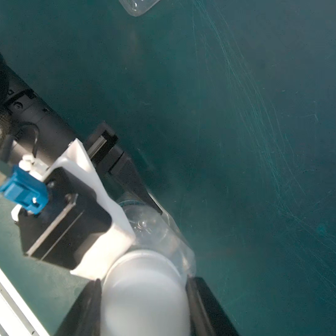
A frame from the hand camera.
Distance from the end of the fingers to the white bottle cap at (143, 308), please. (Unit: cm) 0.6 centimeters
